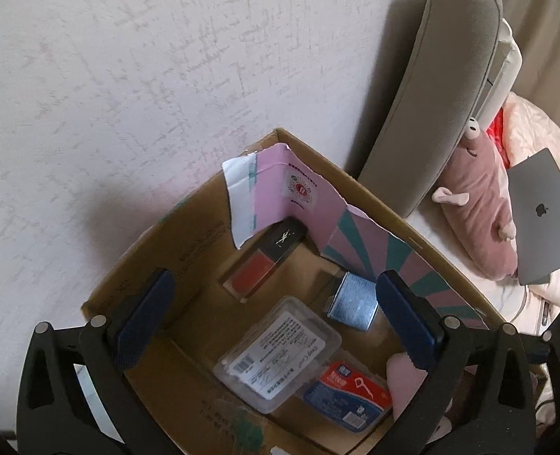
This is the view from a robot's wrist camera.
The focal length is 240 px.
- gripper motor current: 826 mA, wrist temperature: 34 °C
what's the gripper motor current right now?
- the gripper motor current is 826 mA.
- What distance separates the point at (x=465, y=265) from the camera?
- about 46.9cm
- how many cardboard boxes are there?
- there's one cardboard box.
- What is the Euclidean distance between the spot seen at (x=451, y=82) and the point at (x=287, y=384)?
- about 39.5cm
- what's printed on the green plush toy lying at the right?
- the plush toy at the right is pink, not green, and i can't see anything printed on it.
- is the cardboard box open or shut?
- the box is open at the top.
- Taking 20cm as the threshold, is the point at (x=463, y=172) beyond it from the camera?
- yes
- How far does the spot seen at (x=451, y=82) lie from the point of view of this shot?
- about 20.4cm
